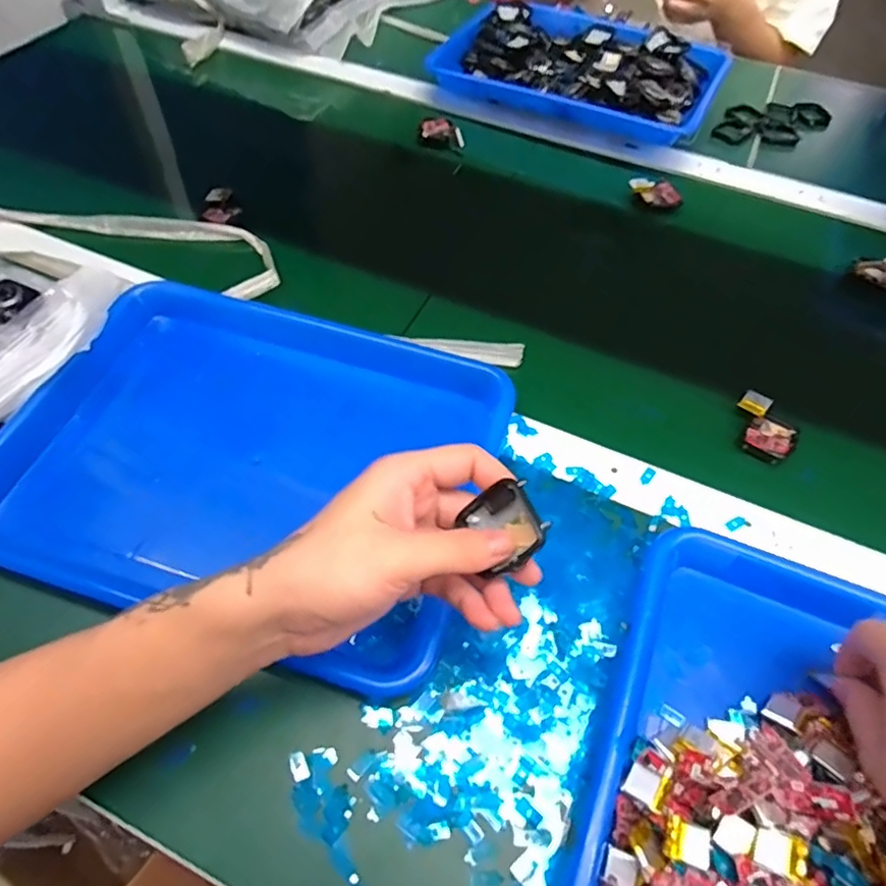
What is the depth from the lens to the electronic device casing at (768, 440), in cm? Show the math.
Opposite edges: (745, 426), (794, 450)
Physical span parallel to the image plane ≈ 4.2 cm
Span in the image = √((794 − 745)² + (450 − 426)²) = 55 px
Focal length ≈ 590 px
Depth = focal length × physical span / span in the image = 590 × 4.2 / 55 = 45.1 cm
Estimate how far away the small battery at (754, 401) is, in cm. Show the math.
Opposite edges: (741, 396), (769, 410)
Physical span parallel to the image plane ≈ 2.5 cm
Span in the image = √((769 − 741)² + (410 − 396)²) = 31 px
Depth = focal length × physical span / span in the image = 590 × 2.5 / 31 = 47.6 cm
